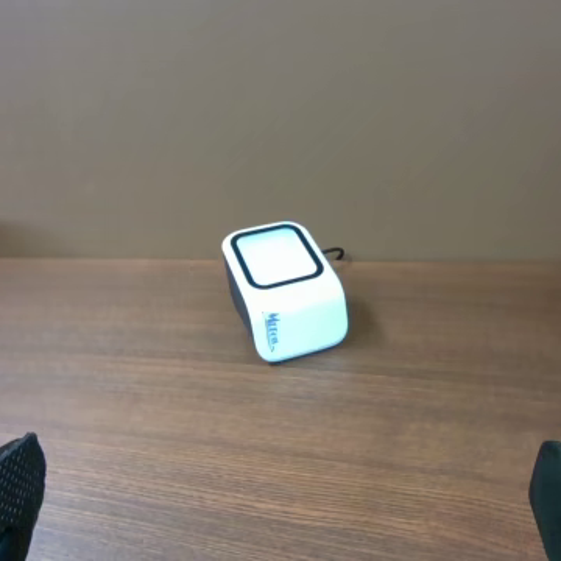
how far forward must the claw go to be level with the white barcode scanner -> 32.5 centimetres along the approach axis.
